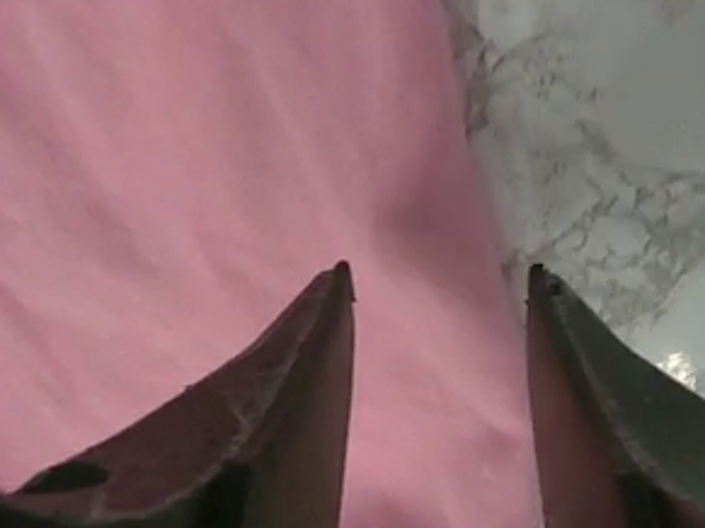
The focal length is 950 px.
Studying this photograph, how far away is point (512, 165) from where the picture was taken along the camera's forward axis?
0.516 feet

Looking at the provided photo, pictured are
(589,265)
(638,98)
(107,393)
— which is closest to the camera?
(638,98)

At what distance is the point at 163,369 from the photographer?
8.17 inches

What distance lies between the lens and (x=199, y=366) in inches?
8.04

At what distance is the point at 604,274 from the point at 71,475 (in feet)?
0.36

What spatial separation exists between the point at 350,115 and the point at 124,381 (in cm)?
8.8

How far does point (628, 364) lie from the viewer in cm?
10.3

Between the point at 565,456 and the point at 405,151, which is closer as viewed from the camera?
the point at 565,456

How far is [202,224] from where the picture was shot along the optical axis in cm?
18.3

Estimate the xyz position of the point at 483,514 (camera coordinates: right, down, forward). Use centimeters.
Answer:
(2.8, 5.3, 20.7)

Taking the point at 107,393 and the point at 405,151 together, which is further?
the point at 107,393

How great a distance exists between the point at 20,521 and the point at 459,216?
12.6 cm

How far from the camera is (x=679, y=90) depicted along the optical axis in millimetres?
141

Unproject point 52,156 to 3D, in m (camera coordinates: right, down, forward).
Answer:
(-0.056, -0.021, 0.184)

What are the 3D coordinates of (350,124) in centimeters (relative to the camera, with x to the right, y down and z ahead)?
(0.0, -2.4, 16.1)

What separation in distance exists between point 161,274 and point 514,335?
7.1 centimetres

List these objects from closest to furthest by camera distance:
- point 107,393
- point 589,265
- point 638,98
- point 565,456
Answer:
point 565,456, point 638,98, point 589,265, point 107,393

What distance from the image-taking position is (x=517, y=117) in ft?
0.50

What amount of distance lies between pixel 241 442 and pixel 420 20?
83 millimetres

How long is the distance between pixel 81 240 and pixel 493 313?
8.3cm

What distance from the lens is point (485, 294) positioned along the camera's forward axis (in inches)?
6.81

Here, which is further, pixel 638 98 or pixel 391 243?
pixel 391 243

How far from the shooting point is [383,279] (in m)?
0.18
